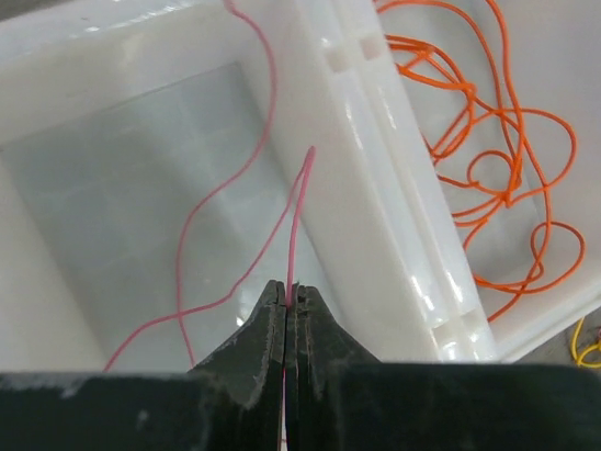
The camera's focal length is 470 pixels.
est. distance the surface at 149,427 to the surface at 373,273 (centimeters): 13.6
est. distance the surface at 273,290 to the surface at 562,285 (centimeters): 15.2
est. distance the surface at 541,58 to the surface at 375,256 (centimeters): 13.2
the surface at 183,334 distance to camera (centimeters): 19.8
